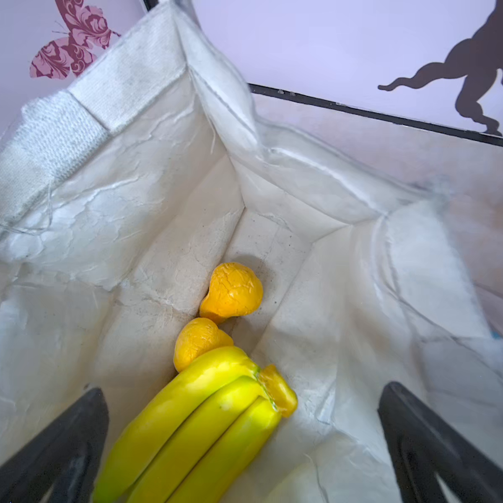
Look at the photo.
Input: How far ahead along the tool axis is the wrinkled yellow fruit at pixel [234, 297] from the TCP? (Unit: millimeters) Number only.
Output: 202
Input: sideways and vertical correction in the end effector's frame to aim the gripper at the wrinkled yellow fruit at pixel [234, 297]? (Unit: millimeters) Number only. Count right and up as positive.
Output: [-7, -116]
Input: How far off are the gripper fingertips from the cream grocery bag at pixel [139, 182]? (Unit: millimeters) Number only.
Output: 153
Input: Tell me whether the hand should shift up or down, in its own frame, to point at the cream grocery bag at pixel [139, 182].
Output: up
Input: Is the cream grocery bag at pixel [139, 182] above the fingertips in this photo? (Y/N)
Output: Y
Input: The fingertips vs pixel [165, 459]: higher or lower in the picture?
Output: higher
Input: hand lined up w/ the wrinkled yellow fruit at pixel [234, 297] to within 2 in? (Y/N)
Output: N
